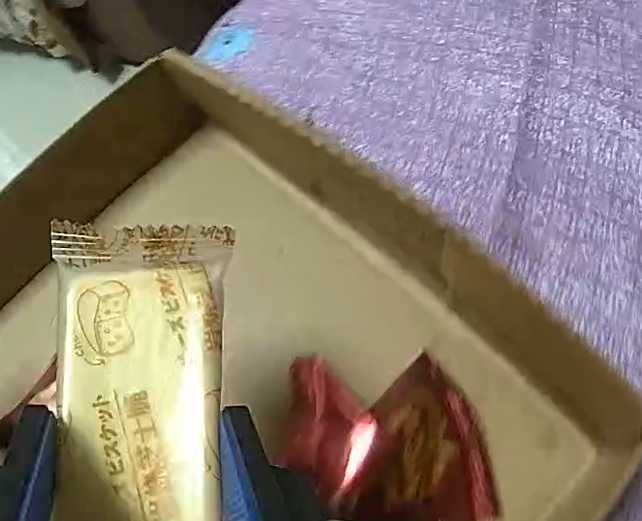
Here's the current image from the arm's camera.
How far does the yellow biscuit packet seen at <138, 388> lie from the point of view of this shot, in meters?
Approximately 0.117 m.
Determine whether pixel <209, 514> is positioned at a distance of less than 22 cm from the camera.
Yes.
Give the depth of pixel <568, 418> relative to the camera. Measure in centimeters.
Approximately 15.9 cm.
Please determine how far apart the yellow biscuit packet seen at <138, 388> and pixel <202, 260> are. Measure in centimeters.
Approximately 3.3 cm.
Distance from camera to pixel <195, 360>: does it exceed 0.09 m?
Yes.
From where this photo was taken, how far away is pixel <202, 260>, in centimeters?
Approximately 13.4 cm.
